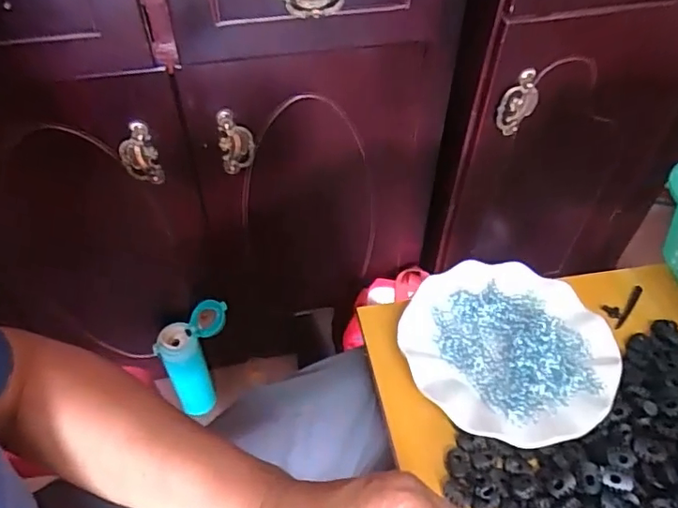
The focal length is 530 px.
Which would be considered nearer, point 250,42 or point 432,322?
point 432,322

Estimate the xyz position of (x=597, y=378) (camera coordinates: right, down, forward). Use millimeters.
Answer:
(223, 107, 460)

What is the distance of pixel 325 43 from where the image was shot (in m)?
0.57

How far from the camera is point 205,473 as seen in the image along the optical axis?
0.32 meters

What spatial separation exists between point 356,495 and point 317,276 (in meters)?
0.70

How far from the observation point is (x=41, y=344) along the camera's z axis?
0.38 meters

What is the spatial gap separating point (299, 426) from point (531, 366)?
0.22 meters

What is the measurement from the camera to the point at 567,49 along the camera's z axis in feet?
2.05

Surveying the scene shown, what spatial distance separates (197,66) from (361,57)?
184 millimetres

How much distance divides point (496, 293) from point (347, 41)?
1.029 ft

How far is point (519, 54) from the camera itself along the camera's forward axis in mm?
615

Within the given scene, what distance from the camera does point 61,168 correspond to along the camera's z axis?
2.059 feet

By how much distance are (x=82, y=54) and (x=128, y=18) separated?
58 millimetres

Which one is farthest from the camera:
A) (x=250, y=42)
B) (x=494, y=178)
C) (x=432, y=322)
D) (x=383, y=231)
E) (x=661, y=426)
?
(x=383, y=231)

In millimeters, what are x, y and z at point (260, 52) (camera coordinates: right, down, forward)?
(-83, -213, 565)

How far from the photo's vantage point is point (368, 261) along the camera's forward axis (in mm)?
964

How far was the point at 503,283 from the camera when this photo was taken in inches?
20.95

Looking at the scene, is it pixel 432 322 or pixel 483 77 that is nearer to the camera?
pixel 432 322

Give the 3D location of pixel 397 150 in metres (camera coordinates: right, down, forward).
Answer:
(0.086, -0.153, 0.785)

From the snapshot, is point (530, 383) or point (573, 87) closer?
point (530, 383)

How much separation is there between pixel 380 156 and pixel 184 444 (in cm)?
55.3

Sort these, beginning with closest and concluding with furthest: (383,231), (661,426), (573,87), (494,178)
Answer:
(661,426) < (573,87) < (494,178) < (383,231)

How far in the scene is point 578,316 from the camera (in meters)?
0.50
